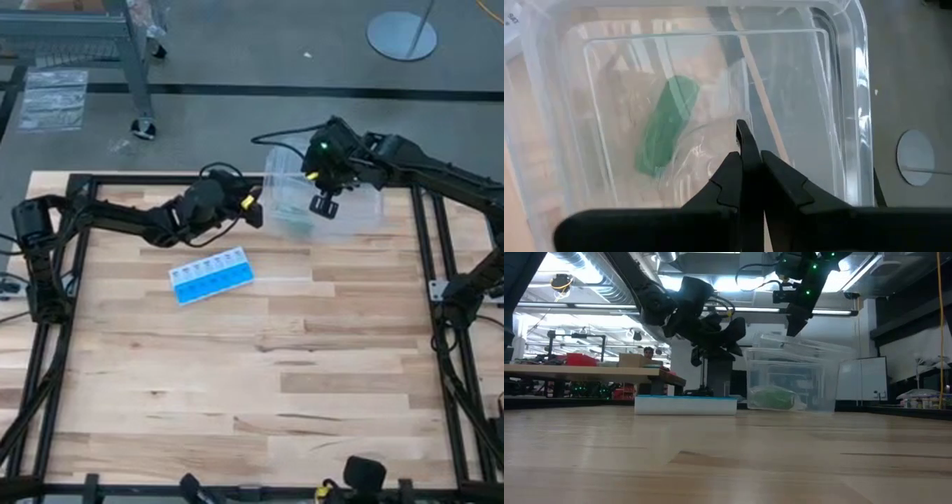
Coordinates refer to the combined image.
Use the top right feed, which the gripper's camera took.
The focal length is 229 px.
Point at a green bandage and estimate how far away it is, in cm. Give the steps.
Pixel: (666, 126)
Edge pixels: (644, 172), (688, 78)
Size in pixels = √((688 - 644)² + (172 - 78)²) = 104 px
Physical size ≈ 13.2 cm
Distance = focal length · physical size / size in pixels = 229 · 13.2 / 104 = 29.1 cm
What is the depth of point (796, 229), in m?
0.060
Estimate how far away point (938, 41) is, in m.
1.913
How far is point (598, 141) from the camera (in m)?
0.265
